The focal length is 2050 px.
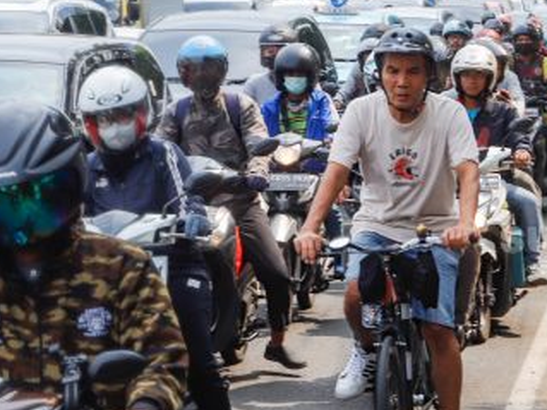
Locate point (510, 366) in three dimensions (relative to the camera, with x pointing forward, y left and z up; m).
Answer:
(10.98, -1.26, -0.86)

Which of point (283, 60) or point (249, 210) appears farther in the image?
point (283, 60)

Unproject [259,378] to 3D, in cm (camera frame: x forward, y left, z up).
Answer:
(1062, 7, -90)

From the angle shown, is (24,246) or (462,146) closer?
(24,246)

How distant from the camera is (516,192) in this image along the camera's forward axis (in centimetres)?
1274

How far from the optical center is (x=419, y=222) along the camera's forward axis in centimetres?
804

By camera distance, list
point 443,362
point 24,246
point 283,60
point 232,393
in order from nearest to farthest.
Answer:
point 24,246 < point 443,362 < point 232,393 < point 283,60

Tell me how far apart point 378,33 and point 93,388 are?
1612cm

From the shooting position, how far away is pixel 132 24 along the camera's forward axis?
126 feet

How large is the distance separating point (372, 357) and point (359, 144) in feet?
3.22

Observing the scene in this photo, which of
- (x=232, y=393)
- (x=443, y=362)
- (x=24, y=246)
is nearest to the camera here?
(x=24, y=246)

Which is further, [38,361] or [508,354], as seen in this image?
[508,354]

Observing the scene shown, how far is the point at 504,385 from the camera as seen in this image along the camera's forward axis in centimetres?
1043

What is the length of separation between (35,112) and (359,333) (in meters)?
4.07

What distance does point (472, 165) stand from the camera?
786cm

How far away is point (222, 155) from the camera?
10.7 meters

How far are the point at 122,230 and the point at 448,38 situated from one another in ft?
36.9

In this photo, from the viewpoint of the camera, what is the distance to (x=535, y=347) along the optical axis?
11.6m

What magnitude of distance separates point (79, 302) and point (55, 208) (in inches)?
9.2

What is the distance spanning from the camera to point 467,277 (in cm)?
869

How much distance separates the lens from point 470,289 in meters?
8.69

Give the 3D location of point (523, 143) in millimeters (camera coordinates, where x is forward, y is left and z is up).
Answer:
(11738, -1423, 351)

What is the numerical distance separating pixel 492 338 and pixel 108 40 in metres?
3.00
